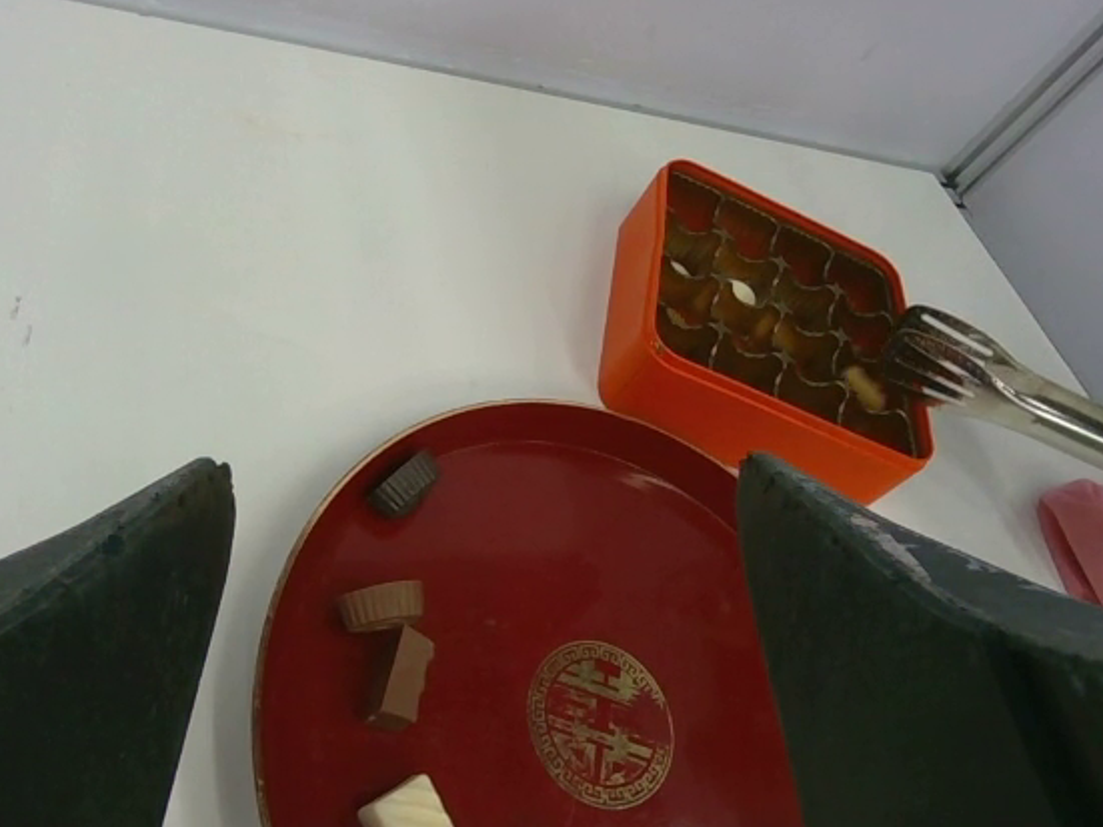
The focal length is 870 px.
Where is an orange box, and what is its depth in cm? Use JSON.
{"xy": [743, 237], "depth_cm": 57.9}
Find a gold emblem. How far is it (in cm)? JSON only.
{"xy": [601, 723], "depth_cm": 36.9}
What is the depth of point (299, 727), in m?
0.319
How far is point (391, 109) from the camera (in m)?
0.575
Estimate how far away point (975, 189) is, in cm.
89.1
